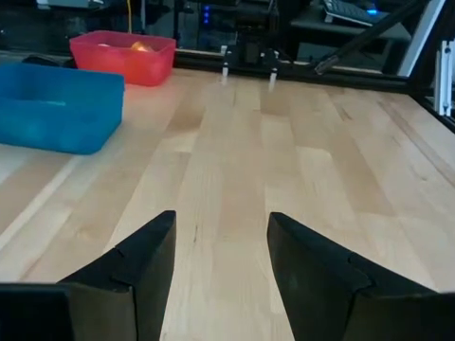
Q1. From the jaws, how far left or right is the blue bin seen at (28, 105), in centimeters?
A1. 20.0 centimeters to the left.

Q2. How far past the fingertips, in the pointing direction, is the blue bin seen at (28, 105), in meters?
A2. 0.255 meters.

